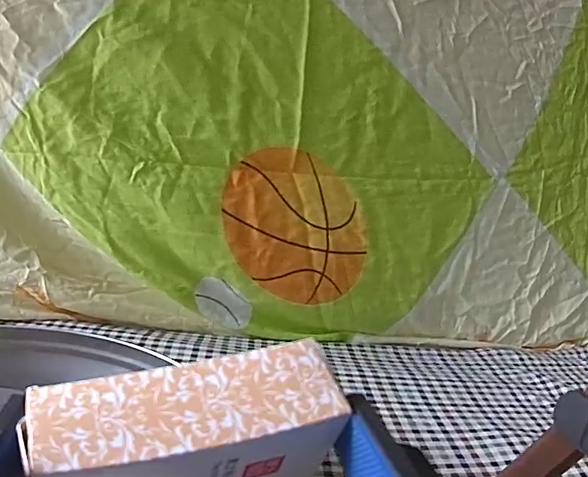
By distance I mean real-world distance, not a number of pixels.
d(point x=131, y=252, point x=399, y=274):
11 inches
camera-to-point x=399, y=274 distance:
19 inches
point x=76, y=401/point x=526, y=199 farther from lens:
Point x=526, y=199
range to point x=182, y=224:
17 inches
